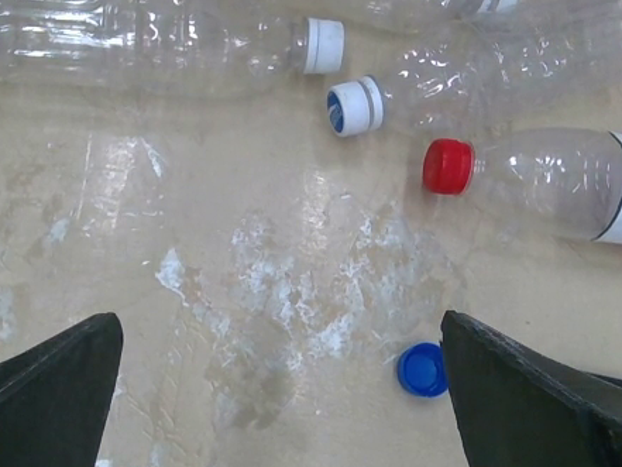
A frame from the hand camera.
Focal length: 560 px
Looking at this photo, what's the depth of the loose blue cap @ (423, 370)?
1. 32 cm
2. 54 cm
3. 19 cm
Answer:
1
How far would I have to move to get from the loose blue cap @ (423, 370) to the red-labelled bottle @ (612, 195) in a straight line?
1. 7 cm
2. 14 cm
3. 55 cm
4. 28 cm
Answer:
2
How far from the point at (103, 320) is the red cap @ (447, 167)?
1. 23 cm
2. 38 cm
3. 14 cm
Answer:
1
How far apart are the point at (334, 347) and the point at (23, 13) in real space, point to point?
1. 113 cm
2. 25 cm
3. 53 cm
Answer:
2
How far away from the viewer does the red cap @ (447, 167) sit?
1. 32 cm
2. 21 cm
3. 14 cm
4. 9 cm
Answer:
1
